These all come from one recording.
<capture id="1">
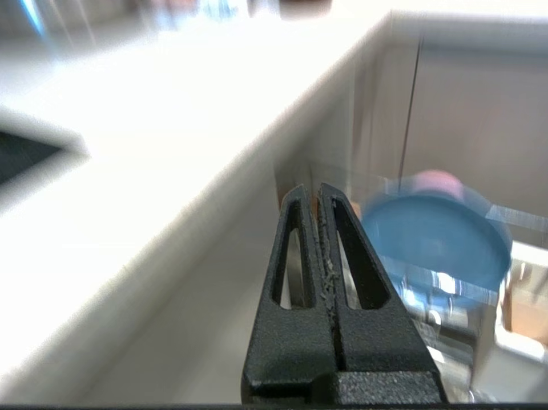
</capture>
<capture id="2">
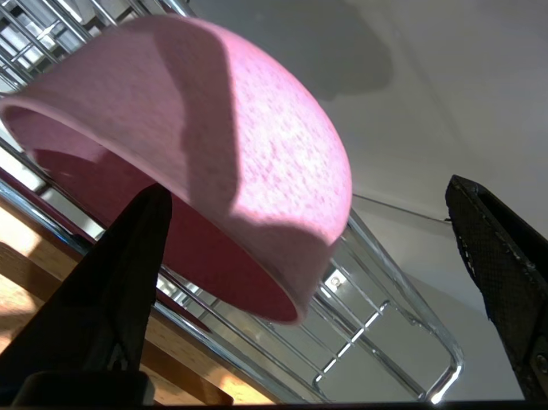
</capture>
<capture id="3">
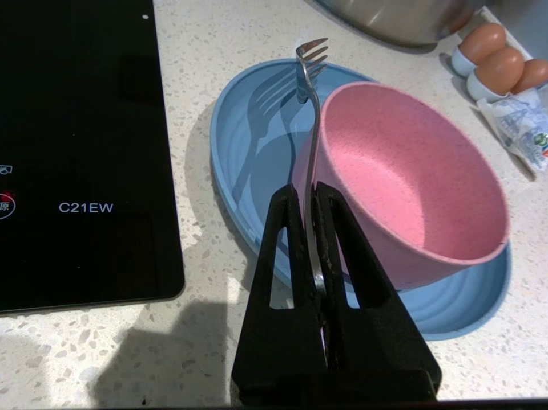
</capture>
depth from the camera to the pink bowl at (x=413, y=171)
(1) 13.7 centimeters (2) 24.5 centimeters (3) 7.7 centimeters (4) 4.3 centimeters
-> (2)
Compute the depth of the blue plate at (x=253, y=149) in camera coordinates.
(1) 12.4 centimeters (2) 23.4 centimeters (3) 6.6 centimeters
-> (2)
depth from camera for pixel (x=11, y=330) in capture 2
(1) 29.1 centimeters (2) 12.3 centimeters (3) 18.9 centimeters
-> (2)
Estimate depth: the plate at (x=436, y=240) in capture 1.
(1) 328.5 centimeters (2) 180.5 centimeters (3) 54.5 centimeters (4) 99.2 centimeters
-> (3)
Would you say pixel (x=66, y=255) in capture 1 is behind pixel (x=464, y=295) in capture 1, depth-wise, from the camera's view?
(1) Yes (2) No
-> (2)
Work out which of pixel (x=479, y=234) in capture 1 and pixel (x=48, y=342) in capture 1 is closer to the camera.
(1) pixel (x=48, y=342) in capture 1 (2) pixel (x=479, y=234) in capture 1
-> (1)
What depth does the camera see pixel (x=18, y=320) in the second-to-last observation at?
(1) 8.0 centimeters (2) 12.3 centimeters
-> (2)
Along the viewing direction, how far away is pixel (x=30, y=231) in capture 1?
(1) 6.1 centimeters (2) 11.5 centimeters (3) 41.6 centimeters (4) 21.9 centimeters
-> (4)
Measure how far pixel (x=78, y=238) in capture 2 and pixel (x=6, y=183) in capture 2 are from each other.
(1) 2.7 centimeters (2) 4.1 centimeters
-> (1)
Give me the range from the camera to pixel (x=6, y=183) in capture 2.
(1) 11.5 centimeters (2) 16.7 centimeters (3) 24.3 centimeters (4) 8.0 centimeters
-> (1)
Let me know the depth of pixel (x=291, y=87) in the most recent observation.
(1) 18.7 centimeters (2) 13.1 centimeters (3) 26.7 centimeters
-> (3)
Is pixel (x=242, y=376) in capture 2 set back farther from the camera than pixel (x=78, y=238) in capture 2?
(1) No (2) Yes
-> (2)
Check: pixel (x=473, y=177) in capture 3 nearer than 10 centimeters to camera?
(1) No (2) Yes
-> (1)
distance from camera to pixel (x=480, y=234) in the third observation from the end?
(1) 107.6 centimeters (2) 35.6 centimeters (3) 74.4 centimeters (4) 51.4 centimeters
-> (4)
